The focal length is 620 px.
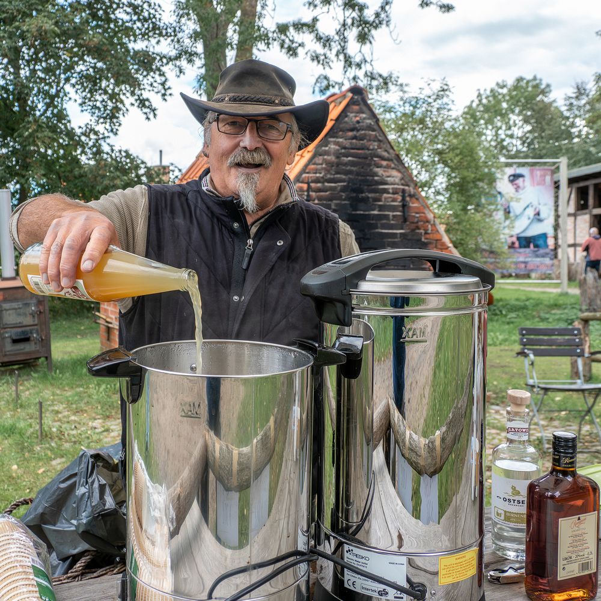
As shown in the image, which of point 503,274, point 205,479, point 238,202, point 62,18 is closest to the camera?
point 205,479

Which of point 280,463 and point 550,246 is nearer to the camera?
point 280,463

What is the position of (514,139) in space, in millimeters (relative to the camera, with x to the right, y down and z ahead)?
(15124, -11348, 43531)

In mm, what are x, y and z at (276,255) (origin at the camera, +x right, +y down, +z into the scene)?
(-81, -151, 2047)

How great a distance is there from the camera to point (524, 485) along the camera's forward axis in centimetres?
115

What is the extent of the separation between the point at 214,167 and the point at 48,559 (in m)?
1.34

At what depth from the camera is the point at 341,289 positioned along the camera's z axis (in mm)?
857

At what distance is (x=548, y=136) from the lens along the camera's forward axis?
41062mm

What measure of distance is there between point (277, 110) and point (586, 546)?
1479 mm

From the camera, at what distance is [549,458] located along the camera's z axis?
506cm

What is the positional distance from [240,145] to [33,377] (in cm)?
682

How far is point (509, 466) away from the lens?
47.2 inches

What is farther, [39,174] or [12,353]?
[39,174]

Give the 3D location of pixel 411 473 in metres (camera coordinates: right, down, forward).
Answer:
(0.16, 0.24, 0.87)

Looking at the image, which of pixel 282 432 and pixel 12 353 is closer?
pixel 282 432

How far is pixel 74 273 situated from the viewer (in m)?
1.02

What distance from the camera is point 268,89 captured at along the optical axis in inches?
80.7

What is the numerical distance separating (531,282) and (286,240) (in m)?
22.2

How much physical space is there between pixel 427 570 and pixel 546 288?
2213 cm

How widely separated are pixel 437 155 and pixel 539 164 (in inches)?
931

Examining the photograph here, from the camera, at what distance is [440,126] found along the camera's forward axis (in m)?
13.8

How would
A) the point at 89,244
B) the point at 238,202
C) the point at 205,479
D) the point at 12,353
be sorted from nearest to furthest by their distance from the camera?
1. the point at 205,479
2. the point at 89,244
3. the point at 238,202
4. the point at 12,353

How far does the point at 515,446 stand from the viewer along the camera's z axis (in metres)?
1.21
